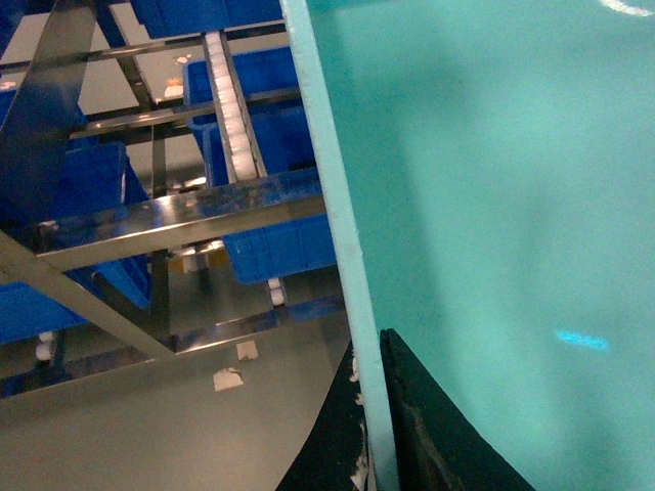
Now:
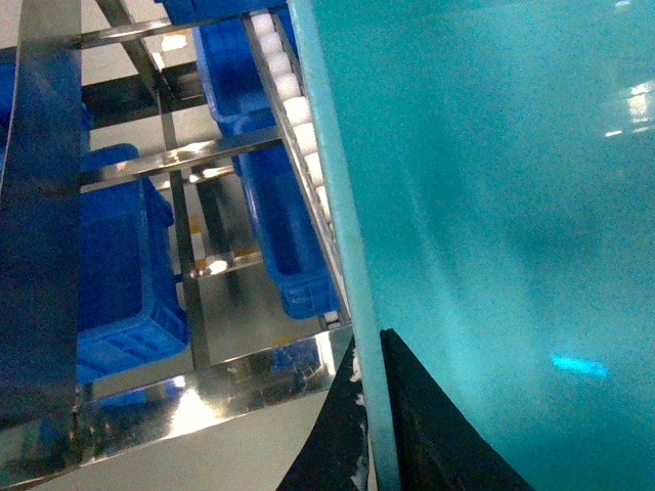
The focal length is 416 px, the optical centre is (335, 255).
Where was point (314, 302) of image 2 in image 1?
[258, 264]
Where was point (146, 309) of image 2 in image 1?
hidden
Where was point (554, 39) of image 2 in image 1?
out of view
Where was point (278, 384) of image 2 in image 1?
[189, 209]
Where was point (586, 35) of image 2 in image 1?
out of view
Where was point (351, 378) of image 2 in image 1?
on the gripper
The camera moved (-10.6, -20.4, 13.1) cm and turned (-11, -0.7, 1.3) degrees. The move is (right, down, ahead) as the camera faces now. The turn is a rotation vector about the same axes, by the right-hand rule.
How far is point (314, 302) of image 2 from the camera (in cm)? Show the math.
In image 1: (258, 264)
Lens distortion: small
With the camera's turn undone = (258, 264) rotated by (11, 0.7, -1.3) degrees = (262, 185)
Disparity in y = 185 - 302 = -117 px
Pixels from centre = 185 - 255 = -70 px
Depth = (focal length × move down - pixels from centre × move ahead) / disparity = (416 × (-20.4) - (-70) × 13.1) / (-117) = (-8486.4 - (-917)) / (-117) = -7569.4 / (-117) = 64.7 cm
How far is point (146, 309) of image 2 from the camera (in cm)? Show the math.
In image 1: hidden, so can't triangulate
Estimated depth ≈ 54.5 cm
